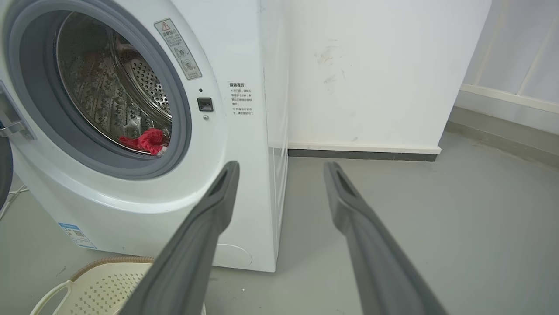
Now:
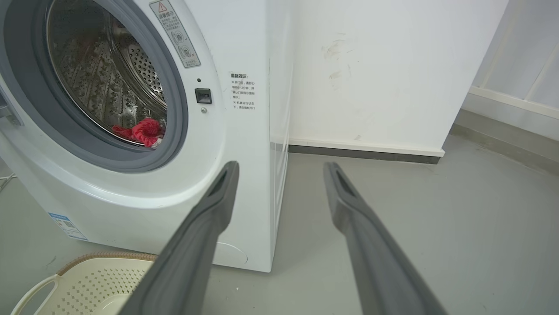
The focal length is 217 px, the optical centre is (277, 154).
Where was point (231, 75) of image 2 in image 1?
[230, 84]
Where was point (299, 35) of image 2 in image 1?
[293, 43]
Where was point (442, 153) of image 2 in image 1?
[438, 150]
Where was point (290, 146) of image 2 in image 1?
[289, 150]
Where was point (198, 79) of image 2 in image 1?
[200, 89]
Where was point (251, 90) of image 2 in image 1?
[249, 97]
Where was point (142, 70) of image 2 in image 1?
[145, 83]
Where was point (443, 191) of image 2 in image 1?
[441, 188]
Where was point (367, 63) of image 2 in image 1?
[360, 67]
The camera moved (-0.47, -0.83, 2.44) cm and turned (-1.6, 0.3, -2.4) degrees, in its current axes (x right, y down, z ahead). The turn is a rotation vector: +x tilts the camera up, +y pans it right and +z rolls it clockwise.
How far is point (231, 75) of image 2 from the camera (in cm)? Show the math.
Same point in image 1: (230, 84)
Lens distortion: small
With the camera's turn undone = (230, 84) rotated by (1.6, -0.3, 2.4) degrees = (231, 75)
Parallax in x = 231 − 231 = 0 px, too small to triangulate
Depth ≈ 27.1 cm
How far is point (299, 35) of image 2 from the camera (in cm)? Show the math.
Same point in image 1: (293, 43)
Lens distortion: small
With the camera's turn undone = (293, 43) rotated by (1.6, -0.3, 2.4) degrees = (297, 36)
Parallax in x = 297 − 299 = -2 px, too small to triangulate
Depth ≈ 75.6 cm
